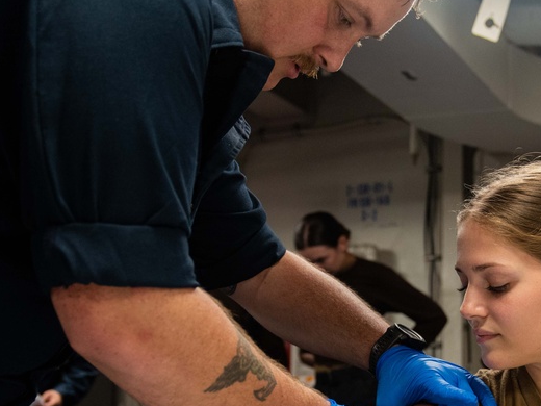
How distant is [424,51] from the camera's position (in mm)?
3508

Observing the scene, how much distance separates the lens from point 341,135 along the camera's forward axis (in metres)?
5.24

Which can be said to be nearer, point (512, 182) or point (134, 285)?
point (134, 285)

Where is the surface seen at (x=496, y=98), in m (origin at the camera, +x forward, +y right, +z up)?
(3.98, 1.06, 0.49)

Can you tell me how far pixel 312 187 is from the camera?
5.28 m

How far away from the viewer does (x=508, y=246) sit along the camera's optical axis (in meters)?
1.40

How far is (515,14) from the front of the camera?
3.90 meters

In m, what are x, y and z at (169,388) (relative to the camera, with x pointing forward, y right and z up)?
(0.77, -0.09, -0.17)

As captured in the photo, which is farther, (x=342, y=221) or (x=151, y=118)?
(x=342, y=221)

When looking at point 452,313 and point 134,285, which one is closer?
point 134,285

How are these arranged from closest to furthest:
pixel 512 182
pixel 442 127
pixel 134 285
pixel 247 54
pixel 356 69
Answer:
1. pixel 134 285
2. pixel 247 54
3. pixel 512 182
4. pixel 356 69
5. pixel 442 127

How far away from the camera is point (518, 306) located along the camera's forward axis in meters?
1.38

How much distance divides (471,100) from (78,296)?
3.54m

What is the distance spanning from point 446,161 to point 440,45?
60.2 inches

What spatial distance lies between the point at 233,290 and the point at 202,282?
0.28ft

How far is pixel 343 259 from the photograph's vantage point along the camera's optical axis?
3.85 m

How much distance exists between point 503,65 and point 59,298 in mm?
3682

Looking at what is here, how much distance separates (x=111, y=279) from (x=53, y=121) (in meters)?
0.14

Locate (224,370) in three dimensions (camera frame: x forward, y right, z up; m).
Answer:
(0.80, -0.04, -0.16)

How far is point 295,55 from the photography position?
3.54ft

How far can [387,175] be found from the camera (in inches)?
199

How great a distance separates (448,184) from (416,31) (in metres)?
1.68

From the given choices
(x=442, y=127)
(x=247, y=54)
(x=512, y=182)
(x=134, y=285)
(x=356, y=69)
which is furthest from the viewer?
(x=442, y=127)
